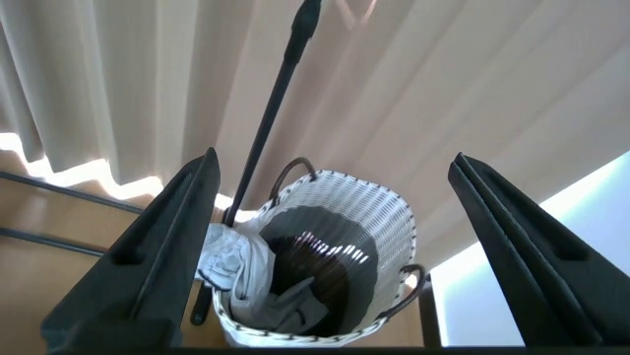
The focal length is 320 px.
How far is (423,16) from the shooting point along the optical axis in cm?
60.9

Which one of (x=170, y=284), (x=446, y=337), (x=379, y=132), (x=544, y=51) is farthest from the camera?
(x=446, y=337)

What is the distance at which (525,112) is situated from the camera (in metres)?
0.740

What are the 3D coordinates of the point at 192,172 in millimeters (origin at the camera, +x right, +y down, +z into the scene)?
(-66, -5, 173)

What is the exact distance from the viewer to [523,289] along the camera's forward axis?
125 mm

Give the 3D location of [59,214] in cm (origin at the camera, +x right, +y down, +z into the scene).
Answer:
(-74.5, 9.6, 91.7)

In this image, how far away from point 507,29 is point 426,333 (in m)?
1.017

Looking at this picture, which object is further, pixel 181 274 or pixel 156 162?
pixel 156 162

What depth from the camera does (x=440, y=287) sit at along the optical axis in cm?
121.4

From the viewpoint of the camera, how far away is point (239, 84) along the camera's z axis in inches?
31.10

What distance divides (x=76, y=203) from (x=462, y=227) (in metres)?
1.242

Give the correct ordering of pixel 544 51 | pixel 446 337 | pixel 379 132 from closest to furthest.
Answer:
pixel 544 51 < pixel 379 132 < pixel 446 337

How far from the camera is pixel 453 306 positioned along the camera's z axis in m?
1.140

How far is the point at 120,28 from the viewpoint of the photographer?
0.678 metres

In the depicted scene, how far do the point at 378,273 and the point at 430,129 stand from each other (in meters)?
0.416

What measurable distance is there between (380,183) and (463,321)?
569 mm

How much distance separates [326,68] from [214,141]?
41.5 centimetres

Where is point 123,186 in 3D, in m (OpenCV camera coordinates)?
(-0.626, 0.018, 1.037)

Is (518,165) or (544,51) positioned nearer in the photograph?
(544,51)

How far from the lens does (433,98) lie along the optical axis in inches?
29.14

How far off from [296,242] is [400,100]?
1.867 feet

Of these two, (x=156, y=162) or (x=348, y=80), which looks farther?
(x=156, y=162)

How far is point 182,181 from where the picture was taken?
0.542 feet
